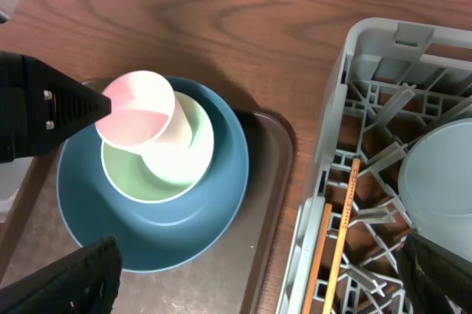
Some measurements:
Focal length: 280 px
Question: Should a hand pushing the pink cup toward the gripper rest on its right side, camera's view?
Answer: No.

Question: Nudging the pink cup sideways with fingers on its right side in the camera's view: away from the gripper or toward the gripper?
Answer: Away from the gripper.

